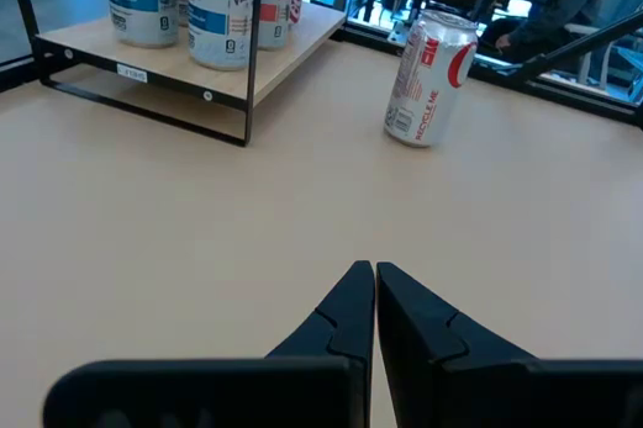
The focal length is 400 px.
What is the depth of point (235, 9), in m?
0.339
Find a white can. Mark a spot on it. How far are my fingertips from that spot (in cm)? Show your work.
Where the fingertips would meet: at (374, 279), depth ≈ 11.0 cm
White can: at (142, 3), depth ≈ 35.2 cm
Ahead = object depth - fingertip depth = 35.2 - 11.0 = 24.2 cm
Right of the fingertips ≈ -18.4 cm
Down from the fingertips ≈ -20.4 cm
Total distance = sqrt(ahead^2 + right^2 + down^2) = sqrt(24.2^2 + (-18.4)^2 + (-20.4)^2) = 36.6 cm
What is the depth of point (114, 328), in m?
0.212
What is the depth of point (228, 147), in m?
0.372
